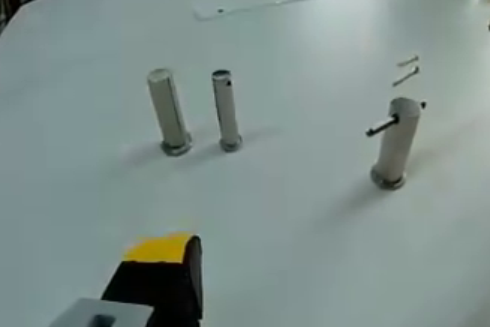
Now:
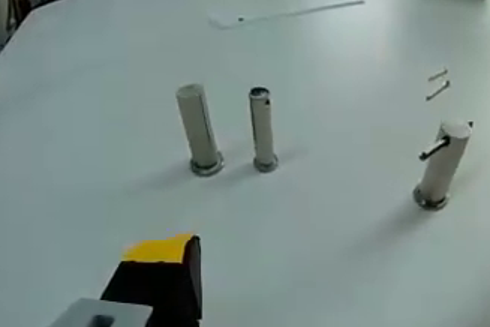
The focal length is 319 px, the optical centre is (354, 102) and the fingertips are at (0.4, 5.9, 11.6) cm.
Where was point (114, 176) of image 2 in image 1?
[93, 159]
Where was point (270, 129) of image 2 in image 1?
[233, 110]
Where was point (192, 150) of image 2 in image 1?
[163, 132]
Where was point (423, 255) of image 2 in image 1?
[377, 232]
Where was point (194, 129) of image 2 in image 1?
[164, 112]
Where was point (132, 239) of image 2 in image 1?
[124, 232]
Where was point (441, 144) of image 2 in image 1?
[390, 122]
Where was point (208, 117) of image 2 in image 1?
[176, 99]
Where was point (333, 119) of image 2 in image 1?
[300, 103]
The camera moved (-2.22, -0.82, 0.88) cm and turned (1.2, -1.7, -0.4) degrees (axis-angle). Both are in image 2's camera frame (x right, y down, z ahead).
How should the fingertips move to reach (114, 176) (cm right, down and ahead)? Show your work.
In image 1: (93, 159)
Lens distortion: too large to triangulate
Depth ≈ 18.8 cm
Right of the camera ≈ -18.4 cm
Down from the camera ≈ 5.7 cm
Offset = (right, down, depth) − fingertips = (-18.4, 5.7, 18.8) − (0.4, 5.9, 11.6) = (-18.8, -0.2, 7.2) cm
Between the fingers? no
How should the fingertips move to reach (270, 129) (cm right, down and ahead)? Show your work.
In image 1: (233, 110)
Lens distortion: too large to triangulate
Depth ≈ 20.7 cm
Right of the camera ≈ -5.6 cm
Down from the camera ≈ 1.8 cm
Offset = (right, down, depth) − fingertips = (-5.6, 1.8, 20.7) − (0.4, 5.9, 11.6) = (-6.0, -4.1, 9.1) cm
Between the fingers? no
